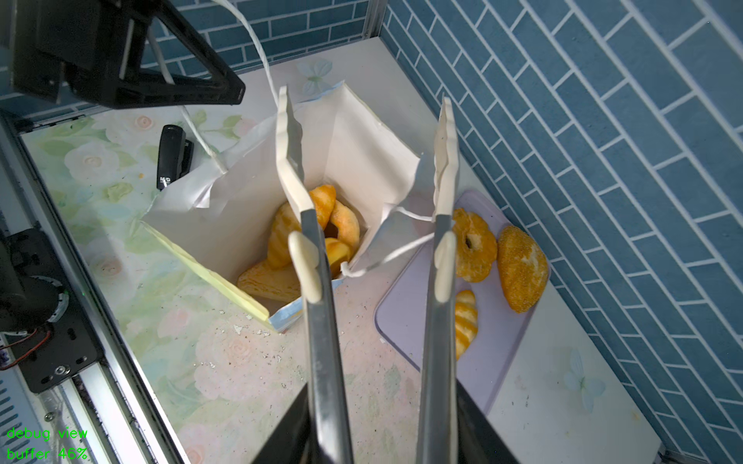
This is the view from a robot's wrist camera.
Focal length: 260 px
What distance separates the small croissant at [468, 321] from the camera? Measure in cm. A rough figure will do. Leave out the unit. 49
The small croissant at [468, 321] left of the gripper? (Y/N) N
